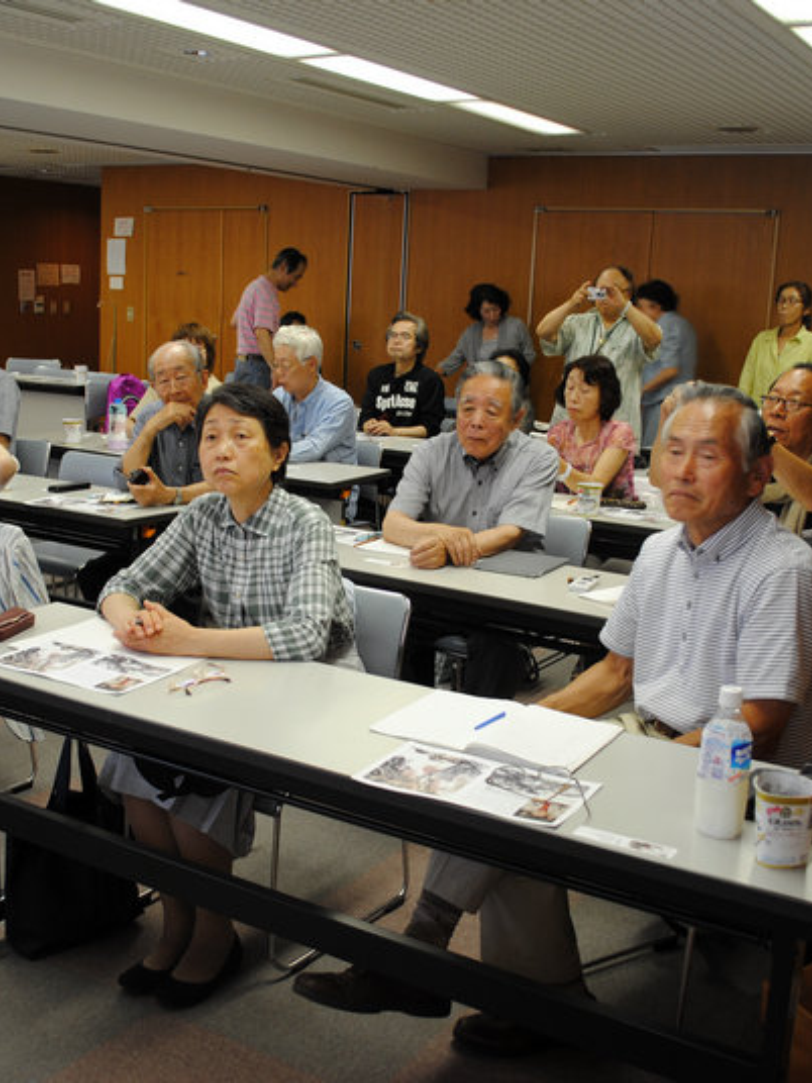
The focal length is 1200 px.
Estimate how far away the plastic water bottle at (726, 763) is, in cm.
186.2
